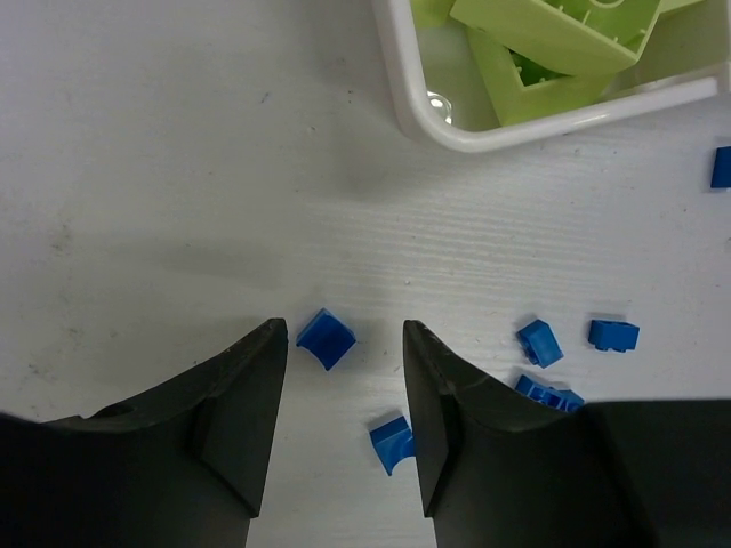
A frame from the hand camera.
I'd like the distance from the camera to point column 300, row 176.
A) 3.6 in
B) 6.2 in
B
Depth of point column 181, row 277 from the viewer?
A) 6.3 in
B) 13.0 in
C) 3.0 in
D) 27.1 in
A
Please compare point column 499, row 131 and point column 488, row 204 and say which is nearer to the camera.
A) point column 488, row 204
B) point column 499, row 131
B
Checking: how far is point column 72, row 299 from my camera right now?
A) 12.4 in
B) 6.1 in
B
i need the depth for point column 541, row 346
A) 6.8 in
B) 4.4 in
A
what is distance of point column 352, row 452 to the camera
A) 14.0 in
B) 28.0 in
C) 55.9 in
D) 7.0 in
D
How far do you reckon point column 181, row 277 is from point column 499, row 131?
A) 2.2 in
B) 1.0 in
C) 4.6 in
C
